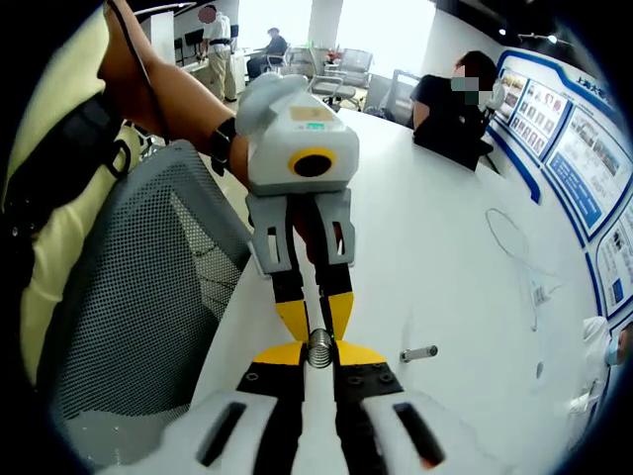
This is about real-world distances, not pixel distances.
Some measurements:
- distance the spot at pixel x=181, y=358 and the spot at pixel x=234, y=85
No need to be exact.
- 359 cm
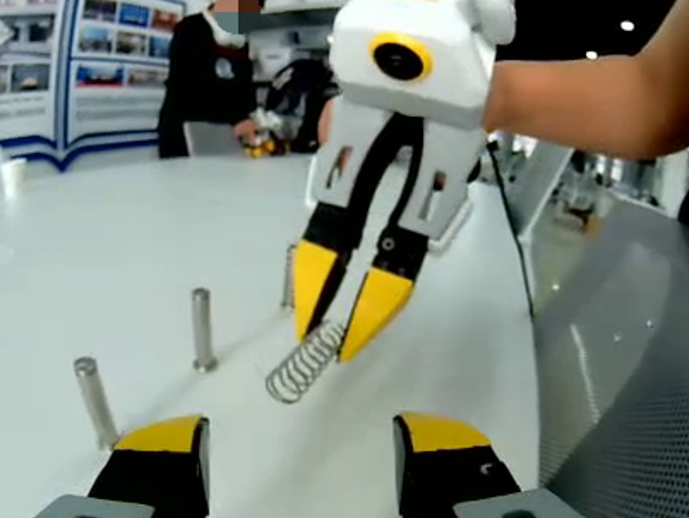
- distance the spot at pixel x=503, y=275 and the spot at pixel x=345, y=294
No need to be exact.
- 25 cm
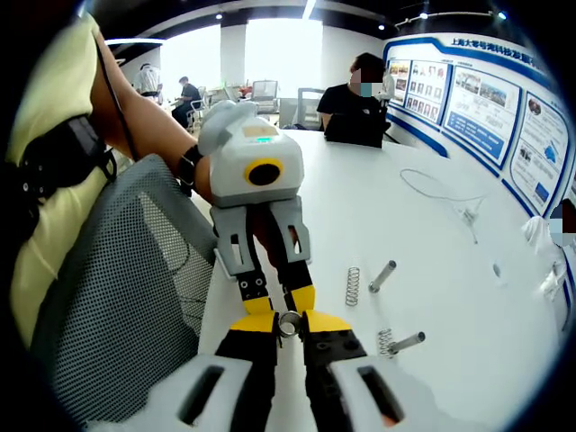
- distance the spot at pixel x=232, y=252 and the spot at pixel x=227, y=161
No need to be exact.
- 7 cm
